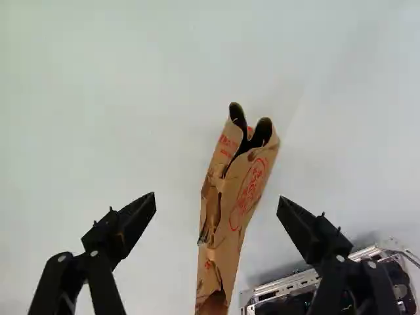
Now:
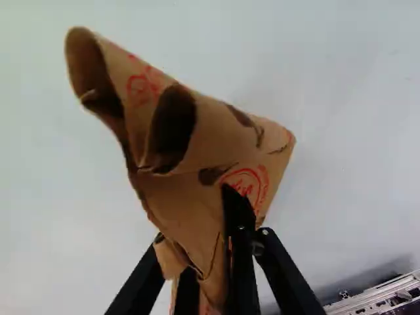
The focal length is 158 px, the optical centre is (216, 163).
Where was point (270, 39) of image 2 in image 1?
[263, 74]
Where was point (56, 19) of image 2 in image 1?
[111, 55]
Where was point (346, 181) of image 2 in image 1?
[321, 174]
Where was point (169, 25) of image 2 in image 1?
[194, 63]
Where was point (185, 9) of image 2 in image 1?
[205, 53]
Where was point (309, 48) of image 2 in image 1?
[291, 79]
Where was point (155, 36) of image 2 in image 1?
[184, 71]
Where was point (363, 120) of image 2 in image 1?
[332, 129]
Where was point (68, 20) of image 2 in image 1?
[121, 56]
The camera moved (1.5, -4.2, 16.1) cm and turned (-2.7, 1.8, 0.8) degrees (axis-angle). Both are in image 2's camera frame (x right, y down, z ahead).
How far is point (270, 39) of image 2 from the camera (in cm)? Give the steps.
In image 1: (263, 74)
Lens distortion: small
Corrected for the turn = (263, 74) rotated by (2.7, -1.8, -0.8) degrees = (258, 64)
Shift in y = 64 - 39 = 25 px
Pixels from centre = 64 - 163 = -99 px
Depth = (focal length × move down - pixels from centre × move ahead) / shift = (158 × (-4.2) - (-99) × 16.1) / 25 = (-663.6 - (-1593.9)) / 25 = 930.3 / 25 = 37.2 cm
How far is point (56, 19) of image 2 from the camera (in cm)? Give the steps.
In image 1: (111, 55)
Lens distortion: too large to triangulate
Depth by eye ≈ 41.6 cm
